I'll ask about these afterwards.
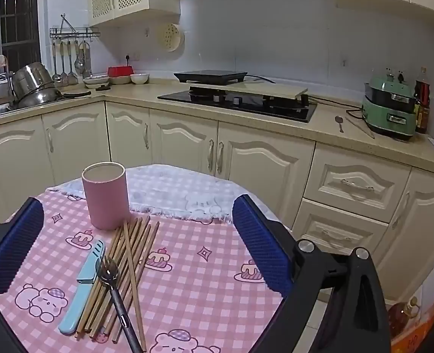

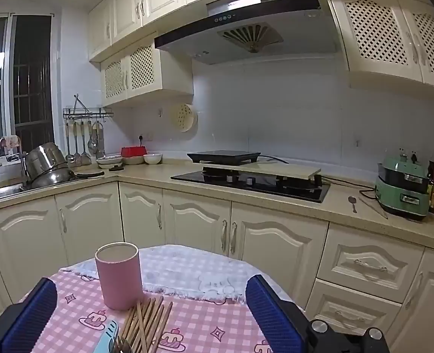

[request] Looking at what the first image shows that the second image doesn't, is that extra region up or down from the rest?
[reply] Down
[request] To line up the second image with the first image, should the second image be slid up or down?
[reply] Up
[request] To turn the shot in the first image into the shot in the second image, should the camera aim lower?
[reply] No
